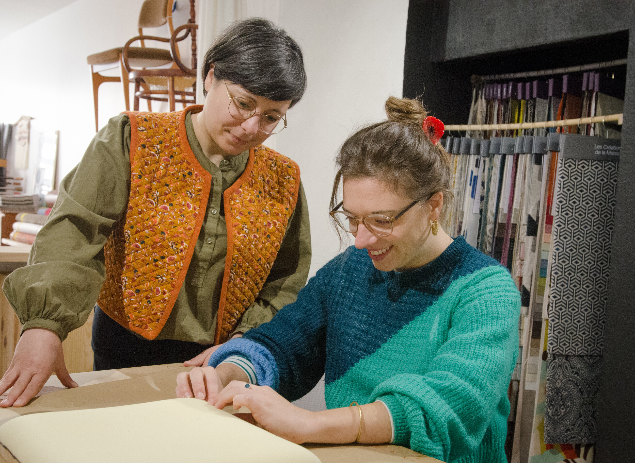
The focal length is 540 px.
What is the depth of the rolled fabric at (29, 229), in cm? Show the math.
Endpoints: (12, 225), (40, 230)
Actual size: about 28.1 cm
Apparent size = sqrt((40 - 12)^2 + (230 - 225)^2) = 28 px
Depth = focal length * actual size / apparent size = 540 * 28.1 / 28 = 541.9 cm
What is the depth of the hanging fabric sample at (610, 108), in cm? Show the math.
Endpoints: (610, 96), (607, 138)
Actual size: about 14.5 cm
Apparent size = sqrt((610 - 607)^2 + (138 - 96)^2) = 42 px
Depth = focal length * actual size / apparent size = 540 * 14.5 / 42 = 186.4 cm
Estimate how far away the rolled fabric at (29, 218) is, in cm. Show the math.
Endpoints: (16, 215), (46, 220)
Actual size: about 31.5 cm
Apparent size = sqrt((46 - 16)^2 + (220 - 215)^2) = 30 px
Depth = focal length * actual size / apparent size = 540 * 31.5 / 30 = 567.0 cm
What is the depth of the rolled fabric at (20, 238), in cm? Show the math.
Endpoints: (9, 234), (34, 240)
Actual size: about 25.2 cm
Apparent size = sqrt((34 - 9)^2 + (240 - 234)^2) = 26 px
Depth = focal length * actual size / apparent size = 540 * 25.2 / 26 = 523.4 cm
